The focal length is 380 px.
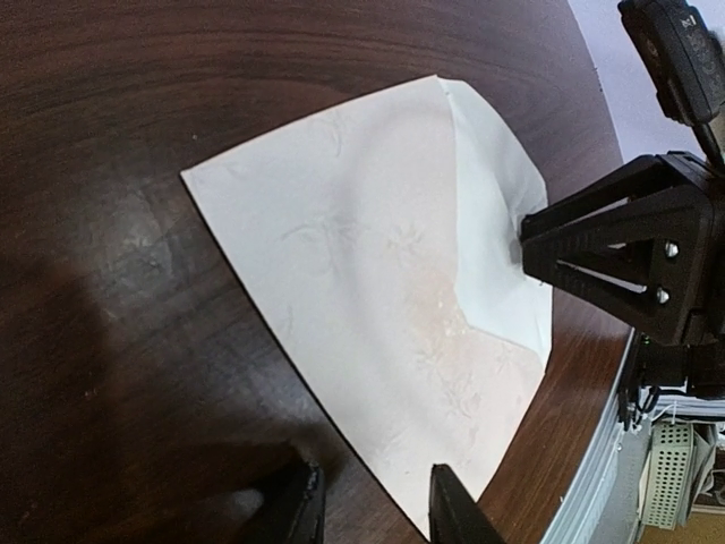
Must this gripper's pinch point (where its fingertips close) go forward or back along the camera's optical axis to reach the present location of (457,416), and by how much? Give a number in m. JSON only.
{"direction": "forward", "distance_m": 0.045}

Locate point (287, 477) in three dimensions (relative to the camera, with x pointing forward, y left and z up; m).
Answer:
(0.091, 0.022, -0.051)

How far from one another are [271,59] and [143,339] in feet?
0.267

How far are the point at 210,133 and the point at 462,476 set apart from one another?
0.150 m

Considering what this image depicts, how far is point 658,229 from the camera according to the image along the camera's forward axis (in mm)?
111

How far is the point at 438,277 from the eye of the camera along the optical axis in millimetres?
133

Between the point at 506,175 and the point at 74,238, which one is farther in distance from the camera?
the point at 506,175

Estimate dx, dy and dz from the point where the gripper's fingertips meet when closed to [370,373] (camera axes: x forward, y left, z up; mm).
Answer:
(18, 1, 26)

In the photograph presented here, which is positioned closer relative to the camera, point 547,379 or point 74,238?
point 74,238

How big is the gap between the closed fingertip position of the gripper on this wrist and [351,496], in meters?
0.018

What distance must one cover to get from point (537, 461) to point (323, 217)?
186 mm

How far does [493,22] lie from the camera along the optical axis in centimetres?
19.4

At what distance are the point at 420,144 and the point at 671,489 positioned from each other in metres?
0.822

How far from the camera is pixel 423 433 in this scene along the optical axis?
12.5cm

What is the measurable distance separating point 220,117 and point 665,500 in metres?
0.908

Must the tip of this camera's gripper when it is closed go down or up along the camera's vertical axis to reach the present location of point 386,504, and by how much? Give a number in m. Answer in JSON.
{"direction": "down", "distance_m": 0.021}

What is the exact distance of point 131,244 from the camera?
0.229ft

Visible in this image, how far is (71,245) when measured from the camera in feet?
0.199

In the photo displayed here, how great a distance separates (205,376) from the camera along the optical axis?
7.9 centimetres

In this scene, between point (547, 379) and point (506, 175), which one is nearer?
point (506, 175)

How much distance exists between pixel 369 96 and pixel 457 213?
0.180ft

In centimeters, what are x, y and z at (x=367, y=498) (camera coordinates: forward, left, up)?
(10.8, 0.1, -6.8)

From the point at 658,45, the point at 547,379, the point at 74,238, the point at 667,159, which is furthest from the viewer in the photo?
the point at 547,379

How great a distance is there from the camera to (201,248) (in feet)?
0.263

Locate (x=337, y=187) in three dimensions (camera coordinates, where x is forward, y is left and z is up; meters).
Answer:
(0.106, 0.010, 0.027)

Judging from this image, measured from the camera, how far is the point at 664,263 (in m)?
0.118

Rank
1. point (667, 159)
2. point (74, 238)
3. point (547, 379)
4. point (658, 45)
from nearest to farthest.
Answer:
point (74, 238) → point (658, 45) → point (667, 159) → point (547, 379)
